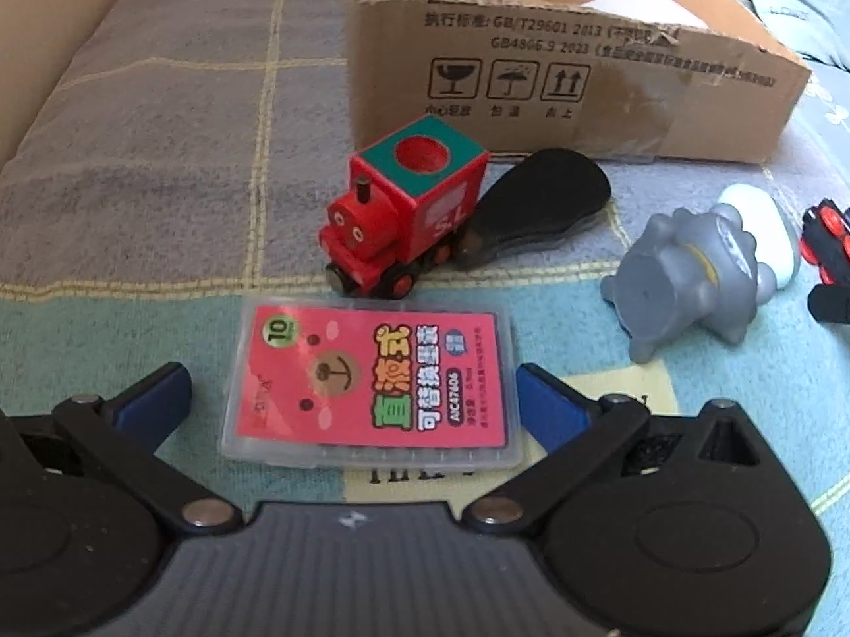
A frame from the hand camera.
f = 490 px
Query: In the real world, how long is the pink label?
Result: 3.1 inches
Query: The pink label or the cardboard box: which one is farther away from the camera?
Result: the cardboard box
